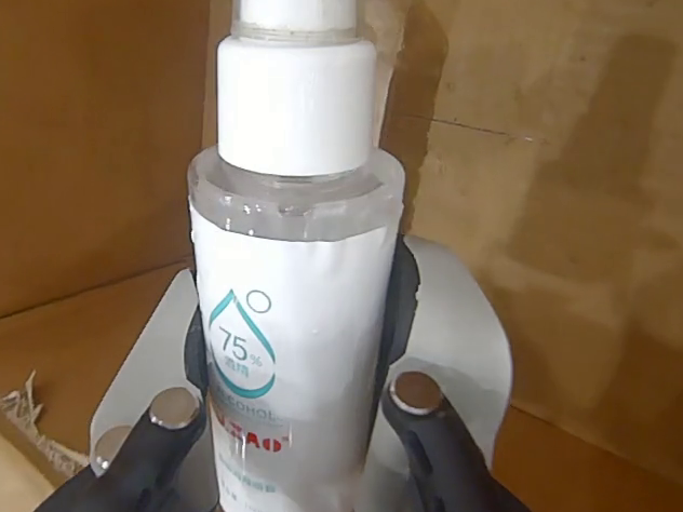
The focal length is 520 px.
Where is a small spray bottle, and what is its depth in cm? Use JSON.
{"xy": [293, 201], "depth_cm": 8.8}
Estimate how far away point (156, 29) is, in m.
0.246
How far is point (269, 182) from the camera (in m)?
0.091
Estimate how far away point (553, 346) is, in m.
0.202
